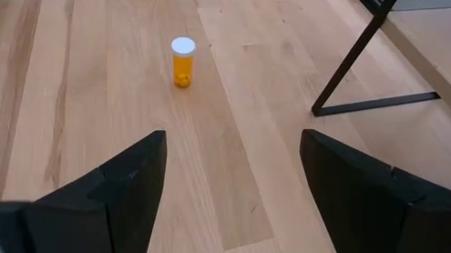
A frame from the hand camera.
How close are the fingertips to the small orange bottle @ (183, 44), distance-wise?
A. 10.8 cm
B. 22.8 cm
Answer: B
